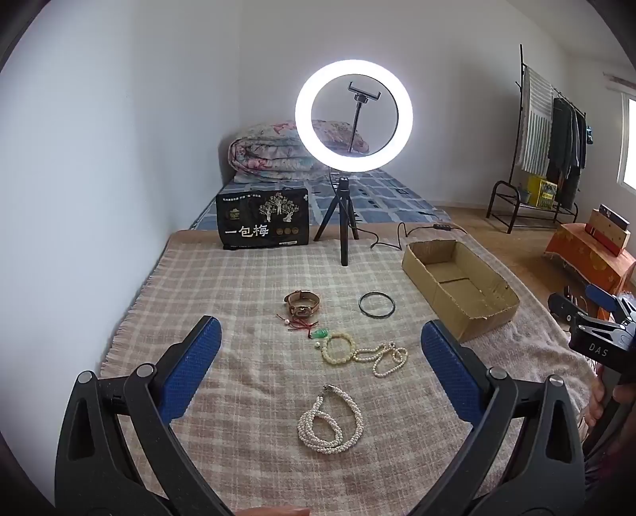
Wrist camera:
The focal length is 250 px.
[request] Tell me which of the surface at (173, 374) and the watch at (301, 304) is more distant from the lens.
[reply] It's the watch at (301, 304).
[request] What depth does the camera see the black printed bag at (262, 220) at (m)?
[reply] Close to 0.600 metres.
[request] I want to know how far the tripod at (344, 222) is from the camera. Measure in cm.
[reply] 57.6 centimetres.
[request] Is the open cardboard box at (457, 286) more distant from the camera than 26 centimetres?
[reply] yep
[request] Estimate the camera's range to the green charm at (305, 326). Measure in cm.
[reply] The green charm at (305, 326) sits about 40.5 centimetres away.
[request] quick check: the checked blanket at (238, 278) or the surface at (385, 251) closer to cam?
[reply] Closer: the checked blanket at (238, 278)
